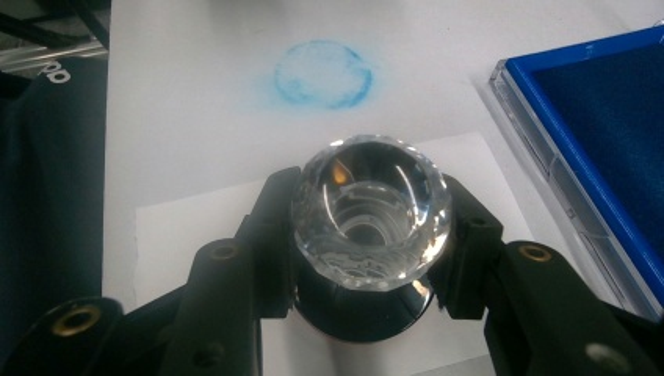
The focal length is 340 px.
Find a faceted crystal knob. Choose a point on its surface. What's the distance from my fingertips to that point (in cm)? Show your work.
Where the fingertips would meet: at (358, 207), depth: about 11.2 cm
Faceted crystal knob: at (371, 218), depth: about 8.2 cm
Ahead = object depth - fingertip depth = 8.2 - 11.2 = -3.0 cm
Right of the fingertips: about 0.1 cm
Down from the fingertips: about 0.1 cm
Straight-line distance = sqrt(ahead^2 + right^2 + down^2) = sqrt((-3.0)^2 + 0.1^2 + 0.1^2) = 3.0 cm
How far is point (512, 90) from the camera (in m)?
0.15
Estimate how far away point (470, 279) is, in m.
0.08
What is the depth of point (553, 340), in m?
0.05
